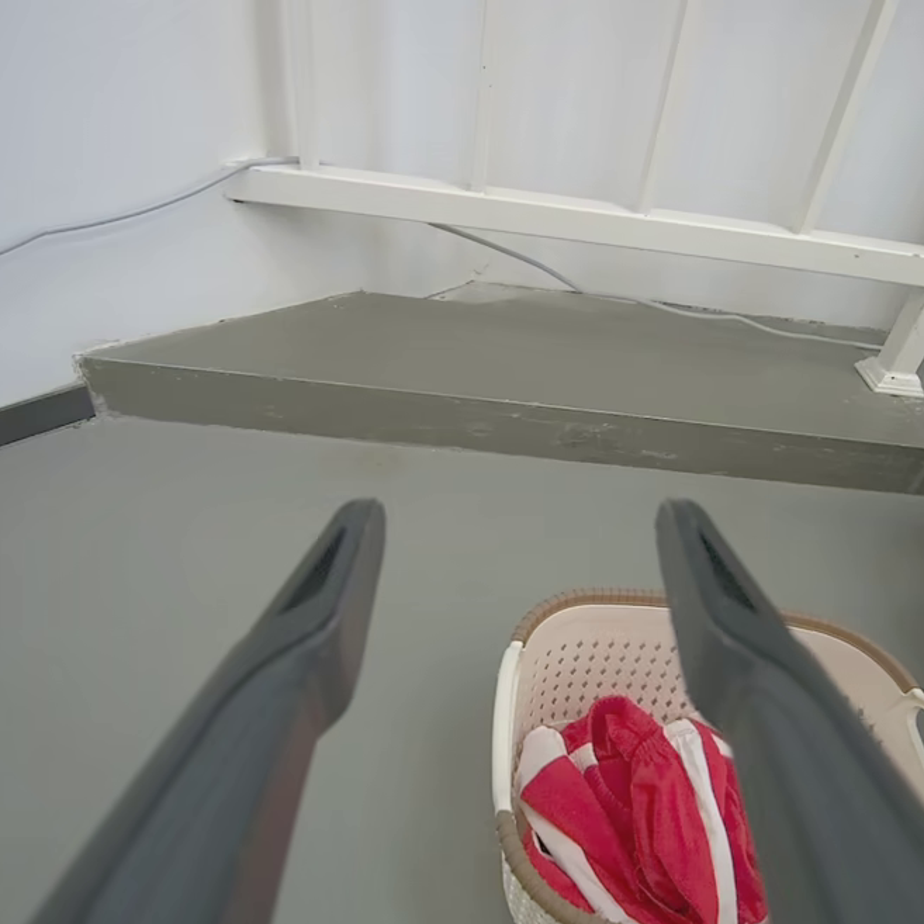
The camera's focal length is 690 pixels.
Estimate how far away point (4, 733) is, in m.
0.511
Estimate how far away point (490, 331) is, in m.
0.933
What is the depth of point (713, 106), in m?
0.915
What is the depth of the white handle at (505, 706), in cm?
41.2
